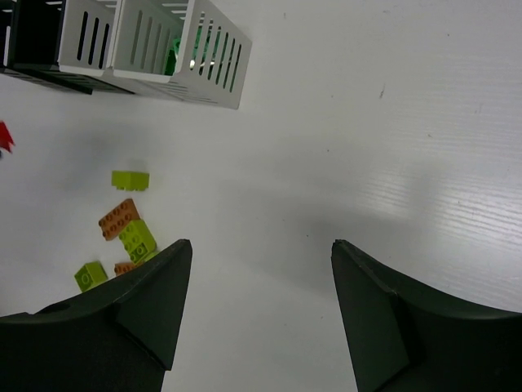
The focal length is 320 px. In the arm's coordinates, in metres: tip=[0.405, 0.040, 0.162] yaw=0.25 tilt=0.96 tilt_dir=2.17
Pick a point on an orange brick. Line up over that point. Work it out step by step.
Orange brick: at (118, 218)
Going straight down, the gripper lands at: (343, 226)
Offset right in the image ≈ -0.292 m
Offset up in the image ≈ 0.007 m
Image right, in the arm's axes = (cos(yaw), sin(yaw)) = (cos(0.25), sin(0.25)) = (0.969, 0.247)
Image up, in the arm's axes = (-sin(yaw), cos(yaw)) = (-0.247, 0.969)
Move = offset right × image right + offset up × image up = -0.292 × (0.969, 0.247) + 0.007 × (-0.247, 0.969) = (-0.285, -0.065) m
Target = tip + move = (0.405, 0.040) + (-0.285, -0.065) = (0.120, -0.025) m
Distance to move = √((-0.285)² + (-0.065)²) = 0.292 m
Lined up already (within 0.02 m)? 0.292 ≥ 0.02, so no
